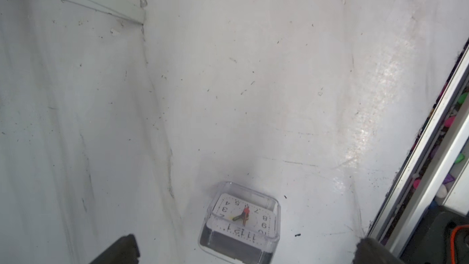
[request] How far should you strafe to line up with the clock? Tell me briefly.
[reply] The side-to-side move that centers the gripper on the clock is 0.007 meters left.
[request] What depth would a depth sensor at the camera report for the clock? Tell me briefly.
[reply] From the lens, the clock is about 0.175 meters away.
